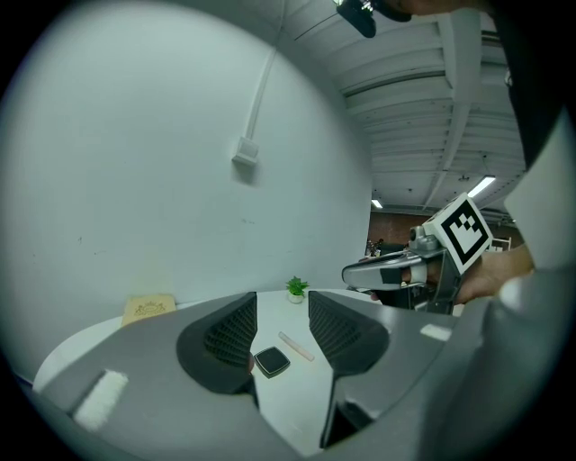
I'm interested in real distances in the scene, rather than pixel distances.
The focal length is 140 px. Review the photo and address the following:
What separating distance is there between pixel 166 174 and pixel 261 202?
0.36 m

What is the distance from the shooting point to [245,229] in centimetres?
52.7

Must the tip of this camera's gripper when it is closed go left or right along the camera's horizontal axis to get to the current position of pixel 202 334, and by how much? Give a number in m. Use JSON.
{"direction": "left", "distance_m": 0.049}

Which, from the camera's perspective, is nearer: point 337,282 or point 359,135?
point 337,282

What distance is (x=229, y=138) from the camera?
43.2cm

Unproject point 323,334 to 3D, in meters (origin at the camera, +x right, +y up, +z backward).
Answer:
(0.032, -0.089, -0.094)

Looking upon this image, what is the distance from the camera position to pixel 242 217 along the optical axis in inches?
20.21

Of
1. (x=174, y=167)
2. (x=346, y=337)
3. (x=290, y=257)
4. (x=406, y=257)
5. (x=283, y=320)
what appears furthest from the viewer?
(x=290, y=257)

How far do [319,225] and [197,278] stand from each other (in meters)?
0.74

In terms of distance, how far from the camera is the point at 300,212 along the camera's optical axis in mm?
735

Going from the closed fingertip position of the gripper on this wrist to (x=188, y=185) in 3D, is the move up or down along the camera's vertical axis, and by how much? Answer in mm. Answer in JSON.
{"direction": "up", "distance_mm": 188}

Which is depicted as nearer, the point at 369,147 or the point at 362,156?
the point at 362,156

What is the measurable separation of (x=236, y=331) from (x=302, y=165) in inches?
30.37

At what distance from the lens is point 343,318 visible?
0.07 metres

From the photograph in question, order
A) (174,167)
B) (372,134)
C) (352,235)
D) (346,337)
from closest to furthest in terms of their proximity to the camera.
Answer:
(346,337) < (174,167) < (352,235) < (372,134)

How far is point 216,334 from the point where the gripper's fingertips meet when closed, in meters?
0.07

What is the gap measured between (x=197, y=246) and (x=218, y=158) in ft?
1.02

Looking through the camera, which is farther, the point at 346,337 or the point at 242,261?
the point at 242,261

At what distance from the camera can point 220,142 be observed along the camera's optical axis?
0.41m

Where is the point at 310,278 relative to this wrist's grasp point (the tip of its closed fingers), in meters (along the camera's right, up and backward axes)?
(0.167, -0.288, -0.772)

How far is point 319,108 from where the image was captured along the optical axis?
771 mm

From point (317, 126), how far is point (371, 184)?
141.7 cm

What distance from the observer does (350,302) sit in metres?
0.09

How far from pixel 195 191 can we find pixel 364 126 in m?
2.15

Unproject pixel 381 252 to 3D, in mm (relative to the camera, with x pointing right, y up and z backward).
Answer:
(2372, -600, -2932)

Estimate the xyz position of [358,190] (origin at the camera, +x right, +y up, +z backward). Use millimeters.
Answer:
(804, 416, -1355)

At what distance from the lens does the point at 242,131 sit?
459 millimetres
